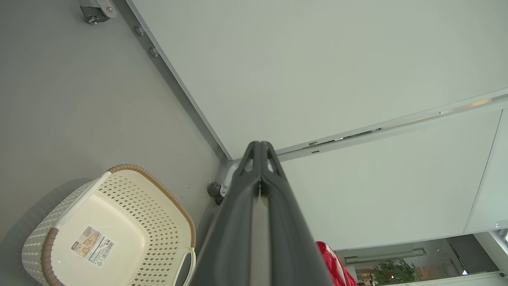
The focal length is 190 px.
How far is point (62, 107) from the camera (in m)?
0.438
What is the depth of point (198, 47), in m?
0.682
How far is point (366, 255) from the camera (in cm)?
432.8
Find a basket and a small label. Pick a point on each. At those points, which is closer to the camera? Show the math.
Basket: at (113, 238), depth: about 45.8 cm
Small label: at (92, 246), depth: about 41.4 cm
Comparison: 41.4 < 45.8
Answer: small label
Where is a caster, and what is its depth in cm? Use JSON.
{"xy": [214, 188], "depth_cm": 85.0}
